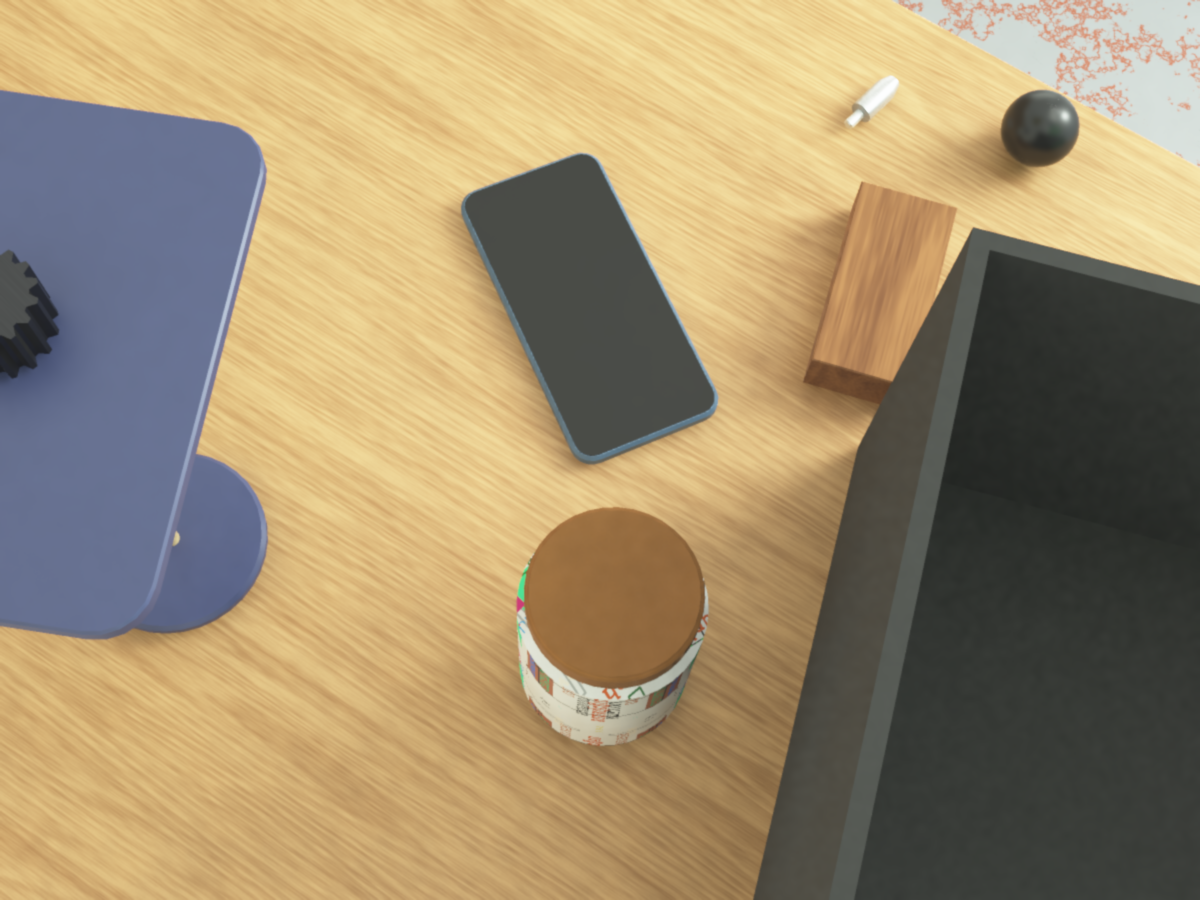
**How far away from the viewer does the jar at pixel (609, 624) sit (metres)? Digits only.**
0.604

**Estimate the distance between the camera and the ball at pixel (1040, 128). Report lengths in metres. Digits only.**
0.795

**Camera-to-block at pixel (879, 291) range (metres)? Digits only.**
0.767

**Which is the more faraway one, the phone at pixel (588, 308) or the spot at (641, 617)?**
phone at pixel (588, 308)

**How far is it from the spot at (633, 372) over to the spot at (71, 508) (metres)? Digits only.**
0.327

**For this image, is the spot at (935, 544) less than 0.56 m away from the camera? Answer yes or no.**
No

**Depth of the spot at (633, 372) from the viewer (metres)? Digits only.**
0.769

